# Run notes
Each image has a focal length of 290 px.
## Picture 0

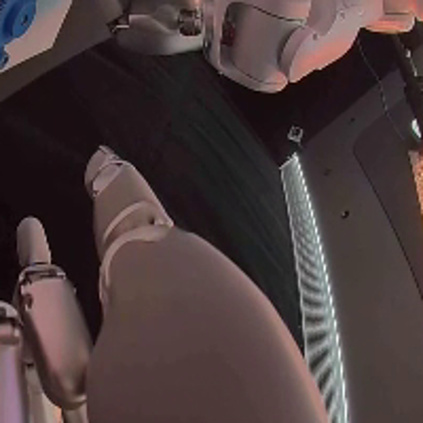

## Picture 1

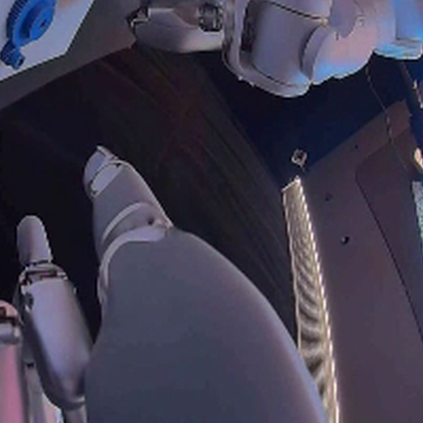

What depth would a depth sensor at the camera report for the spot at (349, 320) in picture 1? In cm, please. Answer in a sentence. It's roughly 162.1 centimetres from the lens.
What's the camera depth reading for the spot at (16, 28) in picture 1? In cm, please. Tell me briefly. About 21.1 centimetres.
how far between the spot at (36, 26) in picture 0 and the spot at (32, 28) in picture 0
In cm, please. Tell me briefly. About 1.0 centimetres.
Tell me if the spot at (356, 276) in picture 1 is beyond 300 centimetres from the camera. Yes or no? No
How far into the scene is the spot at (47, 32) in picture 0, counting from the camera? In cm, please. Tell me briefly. Approximately 33.8 centimetres.
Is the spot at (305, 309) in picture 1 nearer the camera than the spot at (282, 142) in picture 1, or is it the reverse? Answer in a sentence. The spot at (305, 309) in picture 1 sits closer.
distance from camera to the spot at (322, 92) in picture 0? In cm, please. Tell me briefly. Roughly 271.0 centimetres from the viewpoint.
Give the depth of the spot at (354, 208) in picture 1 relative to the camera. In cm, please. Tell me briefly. Close to 218.9 centimetres.
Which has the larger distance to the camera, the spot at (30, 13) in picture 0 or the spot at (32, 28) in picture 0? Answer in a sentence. The spot at (32, 28) in picture 0 is deeper.
